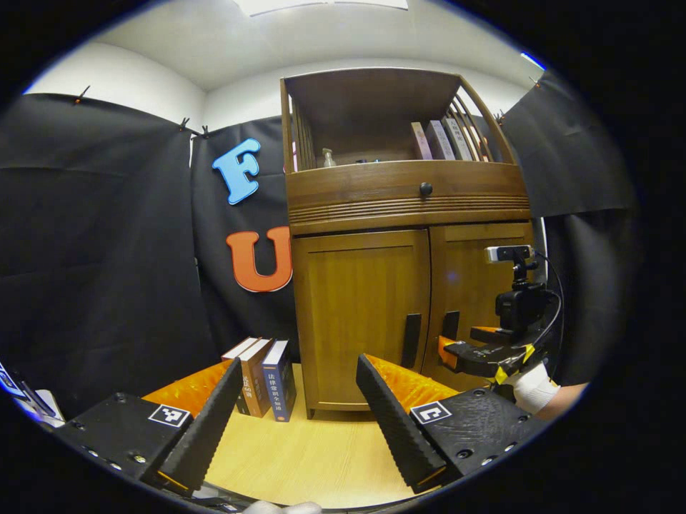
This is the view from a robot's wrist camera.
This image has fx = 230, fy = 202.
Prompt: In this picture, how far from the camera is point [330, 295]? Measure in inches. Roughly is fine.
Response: about 18 in

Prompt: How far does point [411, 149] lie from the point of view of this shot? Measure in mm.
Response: about 792 mm

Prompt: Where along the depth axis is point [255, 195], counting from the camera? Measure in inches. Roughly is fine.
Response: about 36 in

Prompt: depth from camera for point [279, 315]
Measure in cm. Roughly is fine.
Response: about 95 cm

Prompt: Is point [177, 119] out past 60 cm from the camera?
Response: yes

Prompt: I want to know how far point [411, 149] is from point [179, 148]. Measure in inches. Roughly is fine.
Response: about 43 in

